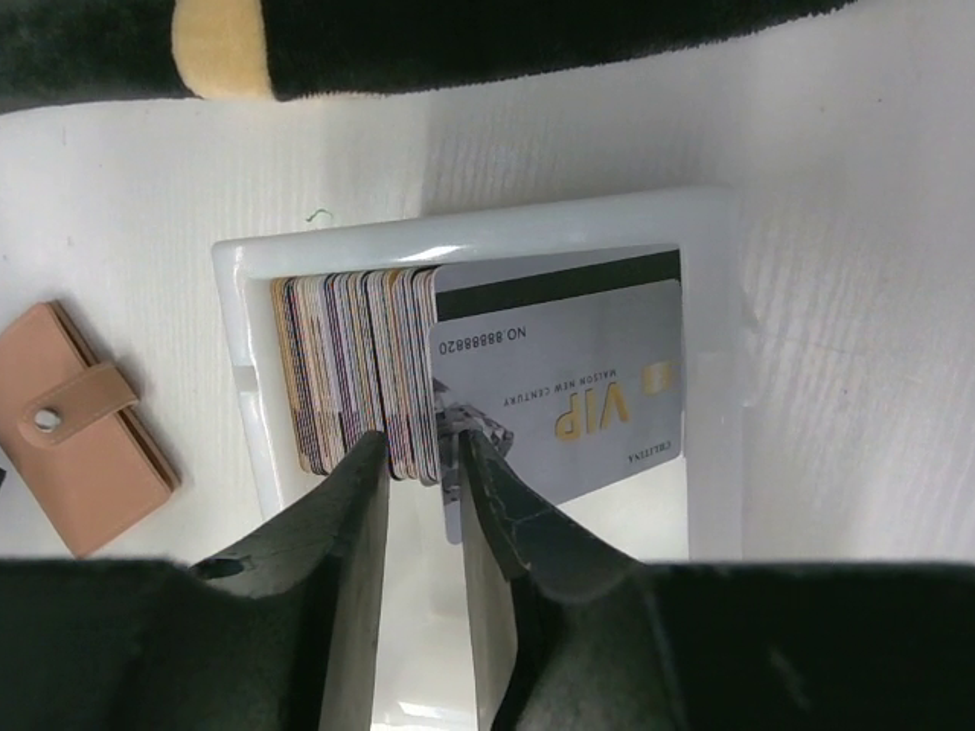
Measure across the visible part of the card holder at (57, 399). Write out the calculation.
Real span ~ 10.4 cm
Edges: (7, 329), (135, 522)
Apparent span = sqrt((135 - 7)**2 + (522 - 329)**2) = 232 px
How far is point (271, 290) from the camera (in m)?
0.164
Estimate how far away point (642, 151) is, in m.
0.193
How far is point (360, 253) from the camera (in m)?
0.149
